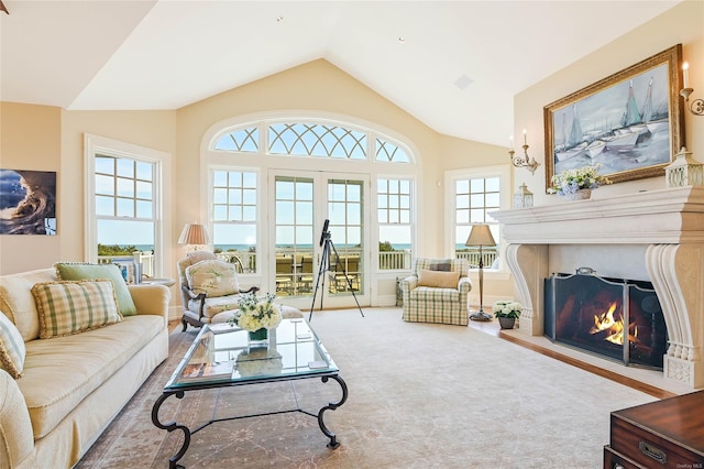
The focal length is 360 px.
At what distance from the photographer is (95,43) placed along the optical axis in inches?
120

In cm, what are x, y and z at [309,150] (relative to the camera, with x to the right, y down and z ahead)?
(-68, -135, 585)

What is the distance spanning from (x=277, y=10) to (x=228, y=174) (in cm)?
243

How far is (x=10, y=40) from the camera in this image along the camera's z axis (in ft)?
9.16

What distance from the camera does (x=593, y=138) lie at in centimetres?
348

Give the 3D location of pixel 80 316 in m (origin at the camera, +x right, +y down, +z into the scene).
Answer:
(-1.84, 0.56, 2.47)

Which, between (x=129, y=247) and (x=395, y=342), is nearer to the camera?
(x=395, y=342)

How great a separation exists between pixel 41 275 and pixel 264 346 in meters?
1.74

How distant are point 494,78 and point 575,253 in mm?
2254

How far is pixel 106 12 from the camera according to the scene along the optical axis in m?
2.75

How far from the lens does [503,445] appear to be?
1963mm

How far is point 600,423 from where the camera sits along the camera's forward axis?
2176 mm

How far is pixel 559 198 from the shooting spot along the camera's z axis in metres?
3.91

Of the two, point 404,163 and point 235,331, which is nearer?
point 235,331

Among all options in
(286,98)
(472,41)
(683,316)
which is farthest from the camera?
(286,98)

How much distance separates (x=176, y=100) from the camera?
4.88 meters

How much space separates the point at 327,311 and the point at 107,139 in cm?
367

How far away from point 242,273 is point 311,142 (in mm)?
2324

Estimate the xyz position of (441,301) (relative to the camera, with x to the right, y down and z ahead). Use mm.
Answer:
(1159, 860, 4715)

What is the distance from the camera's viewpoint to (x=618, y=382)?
2.79m

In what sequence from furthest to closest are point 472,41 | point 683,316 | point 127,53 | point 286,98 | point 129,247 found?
1. point 286,98
2. point 129,247
3. point 472,41
4. point 127,53
5. point 683,316

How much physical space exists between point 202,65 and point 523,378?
15.2 feet

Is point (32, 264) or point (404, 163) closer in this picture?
point (32, 264)
